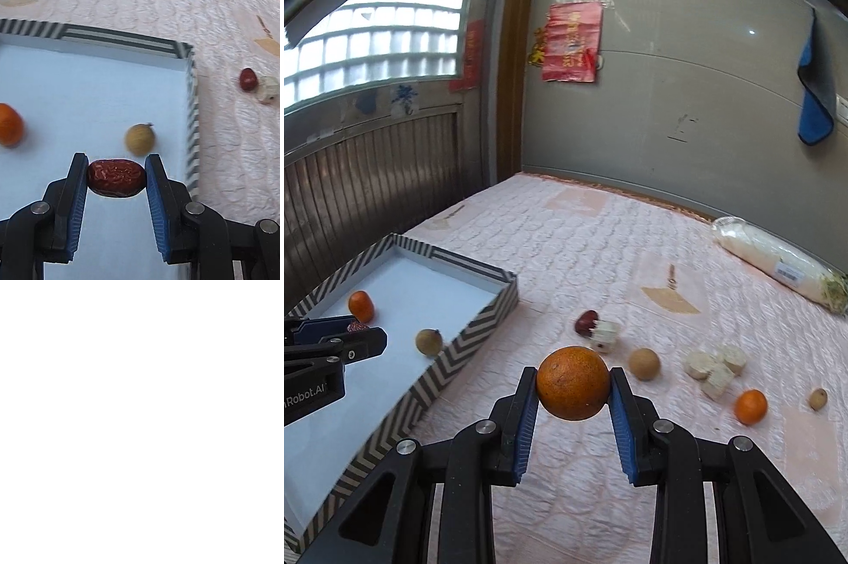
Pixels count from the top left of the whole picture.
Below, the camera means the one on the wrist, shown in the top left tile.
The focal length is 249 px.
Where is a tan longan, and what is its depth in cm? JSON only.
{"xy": [140, 138], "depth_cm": 17.9}
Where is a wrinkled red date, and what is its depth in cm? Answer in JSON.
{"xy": [116, 178], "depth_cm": 10.8}
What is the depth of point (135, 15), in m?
0.308
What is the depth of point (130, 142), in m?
0.179
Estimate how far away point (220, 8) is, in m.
0.345
